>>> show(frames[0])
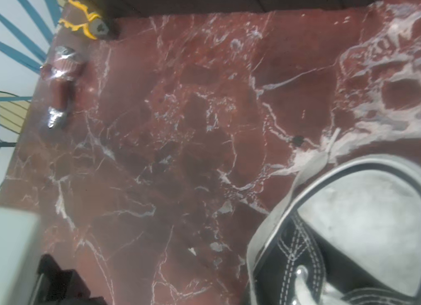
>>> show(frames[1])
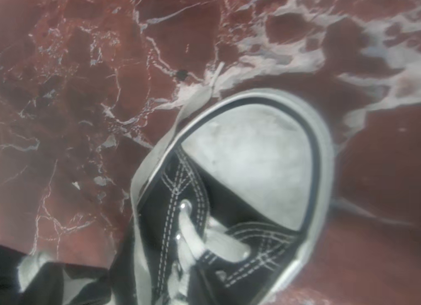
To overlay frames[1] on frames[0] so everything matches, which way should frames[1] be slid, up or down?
down

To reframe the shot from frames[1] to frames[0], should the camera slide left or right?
left

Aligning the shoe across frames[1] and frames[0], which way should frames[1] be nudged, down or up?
down

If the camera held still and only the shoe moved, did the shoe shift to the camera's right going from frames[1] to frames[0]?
yes

